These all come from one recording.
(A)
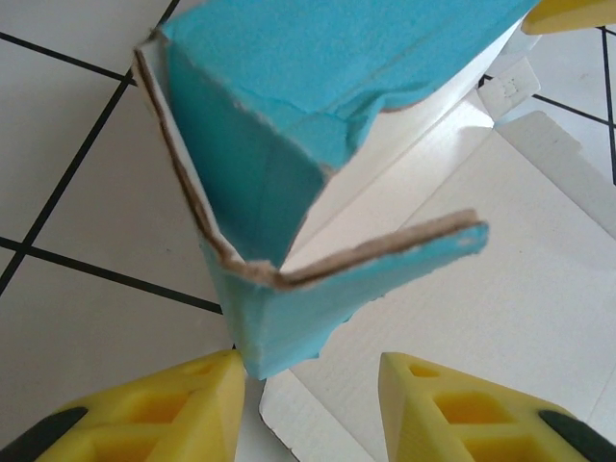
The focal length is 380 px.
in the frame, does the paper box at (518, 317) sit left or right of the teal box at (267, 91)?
right
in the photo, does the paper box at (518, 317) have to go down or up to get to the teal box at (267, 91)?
up
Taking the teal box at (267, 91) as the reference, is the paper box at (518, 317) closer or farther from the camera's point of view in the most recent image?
farther
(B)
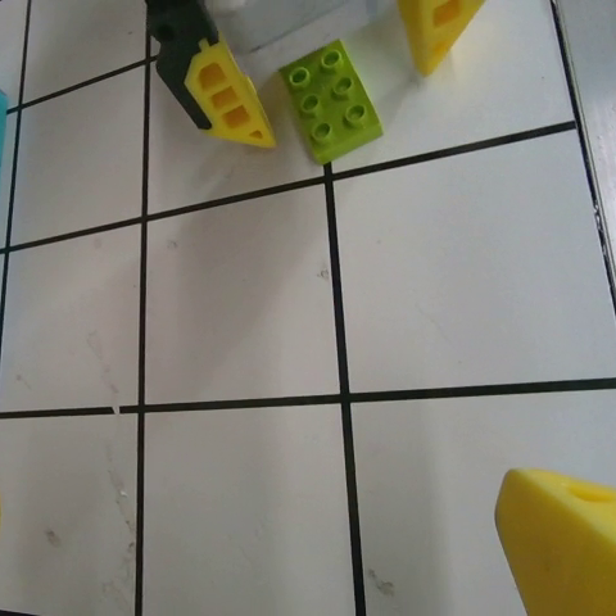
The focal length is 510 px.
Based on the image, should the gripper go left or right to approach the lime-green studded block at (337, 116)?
right
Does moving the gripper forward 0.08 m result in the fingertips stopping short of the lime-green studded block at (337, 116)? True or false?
true
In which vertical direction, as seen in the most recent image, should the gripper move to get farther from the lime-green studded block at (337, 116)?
down
